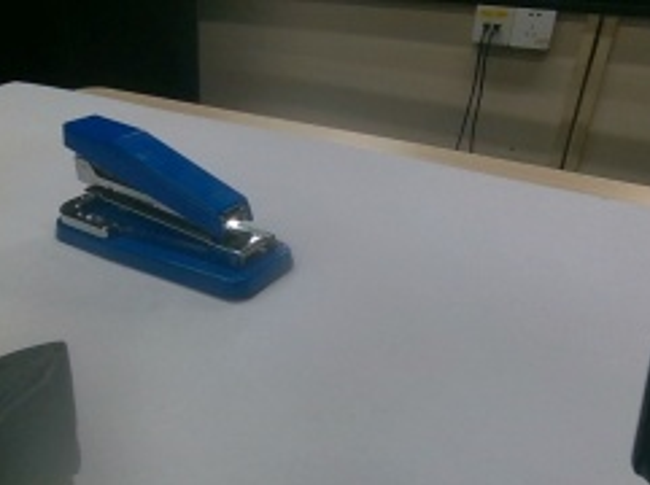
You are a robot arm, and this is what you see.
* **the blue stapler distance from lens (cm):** 29.4
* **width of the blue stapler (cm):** 5.7
